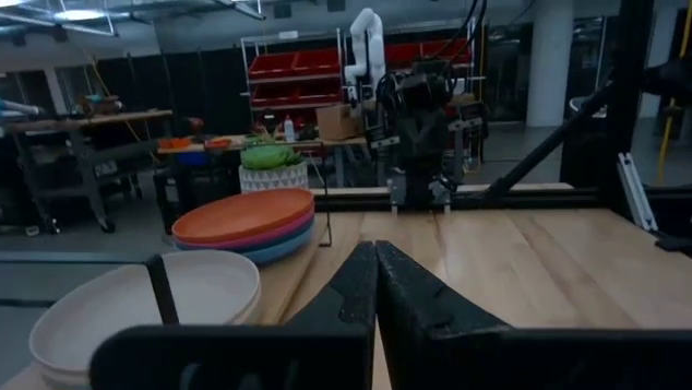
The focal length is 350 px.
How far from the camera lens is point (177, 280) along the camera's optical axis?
0.40 meters

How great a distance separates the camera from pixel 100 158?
3089 mm

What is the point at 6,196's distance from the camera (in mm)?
3011

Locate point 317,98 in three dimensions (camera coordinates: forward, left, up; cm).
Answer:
(364.2, 29.6, 98.4)

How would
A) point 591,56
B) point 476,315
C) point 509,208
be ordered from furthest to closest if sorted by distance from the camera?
point 591,56 > point 509,208 > point 476,315

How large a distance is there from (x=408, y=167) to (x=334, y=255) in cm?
25.3

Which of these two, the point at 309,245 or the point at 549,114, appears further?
the point at 549,114

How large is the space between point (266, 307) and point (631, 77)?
706mm

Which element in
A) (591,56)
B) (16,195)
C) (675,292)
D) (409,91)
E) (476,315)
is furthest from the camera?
(591,56)

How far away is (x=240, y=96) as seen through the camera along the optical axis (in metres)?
4.23

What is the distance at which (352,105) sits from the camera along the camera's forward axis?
2734 millimetres

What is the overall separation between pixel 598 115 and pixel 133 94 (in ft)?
16.38

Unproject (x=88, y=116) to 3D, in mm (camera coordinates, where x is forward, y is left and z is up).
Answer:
(3173, 2315, 708)

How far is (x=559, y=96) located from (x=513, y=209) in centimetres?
426.7

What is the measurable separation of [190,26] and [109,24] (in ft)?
3.31

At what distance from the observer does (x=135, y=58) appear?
435.0 centimetres

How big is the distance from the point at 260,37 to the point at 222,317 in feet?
14.87

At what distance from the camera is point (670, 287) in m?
0.42

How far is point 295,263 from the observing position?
454 mm

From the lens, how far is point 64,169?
314.7cm

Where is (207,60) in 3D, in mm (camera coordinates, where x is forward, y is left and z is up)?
(4209, 1640, 1595)

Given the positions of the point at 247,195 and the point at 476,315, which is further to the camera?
the point at 247,195

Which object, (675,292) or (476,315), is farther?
(675,292)
